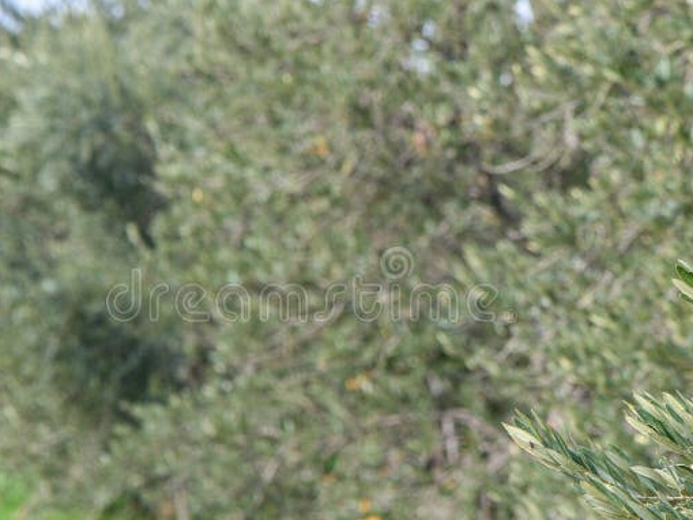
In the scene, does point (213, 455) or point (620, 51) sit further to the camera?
point (213, 455)

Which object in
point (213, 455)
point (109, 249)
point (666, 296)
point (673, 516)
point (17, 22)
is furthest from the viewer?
point (17, 22)

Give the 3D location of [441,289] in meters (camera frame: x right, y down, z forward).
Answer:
(0.59, 0.18, 6.38)

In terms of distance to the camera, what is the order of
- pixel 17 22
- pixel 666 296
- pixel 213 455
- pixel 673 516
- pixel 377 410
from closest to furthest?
pixel 673 516
pixel 666 296
pixel 377 410
pixel 213 455
pixel 17 22

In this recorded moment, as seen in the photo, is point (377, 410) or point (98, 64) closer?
point (377, 410)

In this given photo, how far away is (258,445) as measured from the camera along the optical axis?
7.68 m

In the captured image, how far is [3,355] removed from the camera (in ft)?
31.5

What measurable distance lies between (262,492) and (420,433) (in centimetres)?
187

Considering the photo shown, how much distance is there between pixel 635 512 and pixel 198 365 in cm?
763

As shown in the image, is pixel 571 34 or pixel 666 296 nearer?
pixel 666 296

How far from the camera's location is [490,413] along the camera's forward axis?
22.2ft

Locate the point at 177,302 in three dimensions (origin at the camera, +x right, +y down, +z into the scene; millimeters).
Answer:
(-1448, 368, 8684)

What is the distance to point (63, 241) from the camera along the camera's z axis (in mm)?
10026

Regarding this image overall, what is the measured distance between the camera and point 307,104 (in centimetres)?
704

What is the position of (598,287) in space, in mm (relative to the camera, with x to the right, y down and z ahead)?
(1285, 143, 5248)

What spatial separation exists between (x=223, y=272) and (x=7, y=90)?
536 cm

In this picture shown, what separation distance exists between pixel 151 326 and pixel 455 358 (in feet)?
11.6

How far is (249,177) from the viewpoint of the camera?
722 centimetres

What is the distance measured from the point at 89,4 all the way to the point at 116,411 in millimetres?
5033

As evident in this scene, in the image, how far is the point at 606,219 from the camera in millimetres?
5305

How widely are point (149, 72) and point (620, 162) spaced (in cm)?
566

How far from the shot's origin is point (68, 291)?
9.33 m

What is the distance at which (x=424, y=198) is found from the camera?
23.0ft
